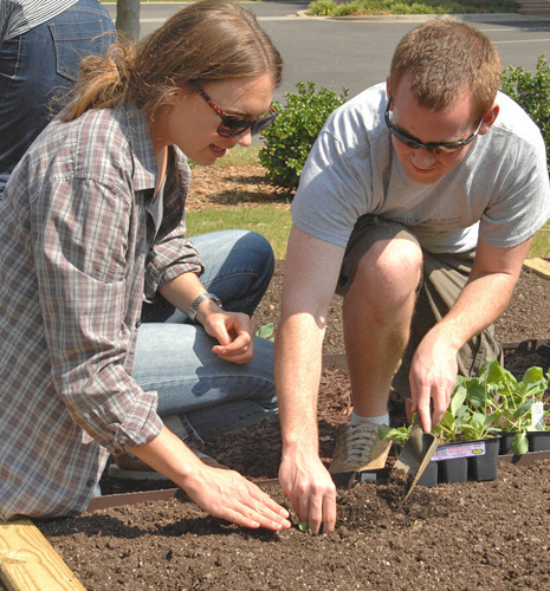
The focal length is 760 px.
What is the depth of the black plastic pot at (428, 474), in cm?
241.4
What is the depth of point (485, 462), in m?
2.465
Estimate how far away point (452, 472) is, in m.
2.459
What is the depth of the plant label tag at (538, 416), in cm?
260.7
